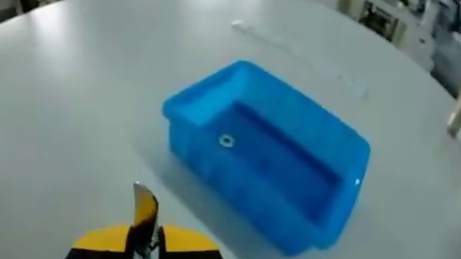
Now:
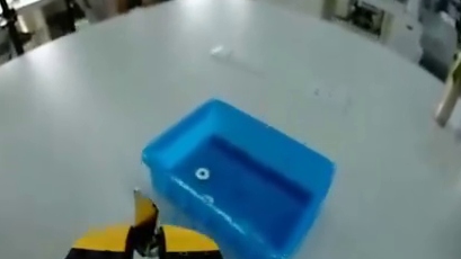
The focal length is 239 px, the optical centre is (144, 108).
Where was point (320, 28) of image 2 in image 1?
[339, 20]
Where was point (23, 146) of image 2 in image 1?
[20, 99]
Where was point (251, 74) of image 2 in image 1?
[274, 49]
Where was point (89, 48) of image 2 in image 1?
[101, 11]
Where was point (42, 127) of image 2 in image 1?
[44, 80]
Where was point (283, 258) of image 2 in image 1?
[327, 242]
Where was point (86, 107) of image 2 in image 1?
[95, 62]
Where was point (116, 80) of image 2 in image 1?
[130, 39]
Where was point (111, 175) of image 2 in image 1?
[120, 134]
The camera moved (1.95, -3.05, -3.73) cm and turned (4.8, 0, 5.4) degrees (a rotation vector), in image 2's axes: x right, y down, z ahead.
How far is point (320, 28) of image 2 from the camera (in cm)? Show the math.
Match in image 1: (339, 20)
Lens distortion: too large to triangulate
Estimated depth: about 60.1 cm
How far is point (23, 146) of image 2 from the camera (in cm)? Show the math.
Match in image 1: (20, 99)
Lens distortion: too large to triangulate
Estimated depth: about 33.1 cm
